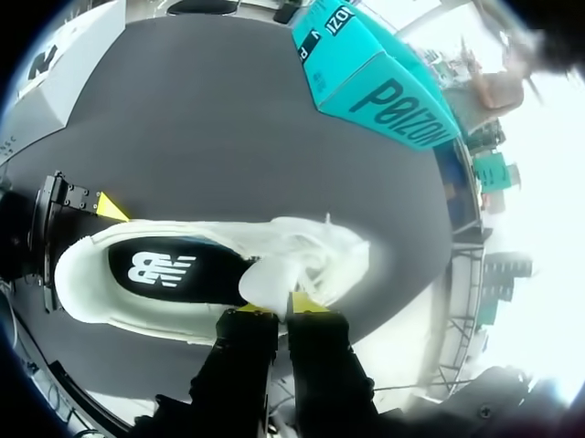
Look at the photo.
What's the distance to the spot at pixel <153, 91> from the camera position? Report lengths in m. That's 0.169 m.
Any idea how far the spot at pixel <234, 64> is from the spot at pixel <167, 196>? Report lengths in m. They're about 0.237 m apart.
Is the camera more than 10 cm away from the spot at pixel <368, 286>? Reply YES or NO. YES.
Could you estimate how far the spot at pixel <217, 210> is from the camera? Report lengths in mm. The spot at pixel <217, 210> sits about 198 mm away.
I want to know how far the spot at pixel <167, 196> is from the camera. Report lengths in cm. Looks like 17.5 cm.
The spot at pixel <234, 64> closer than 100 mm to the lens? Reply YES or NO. NO.
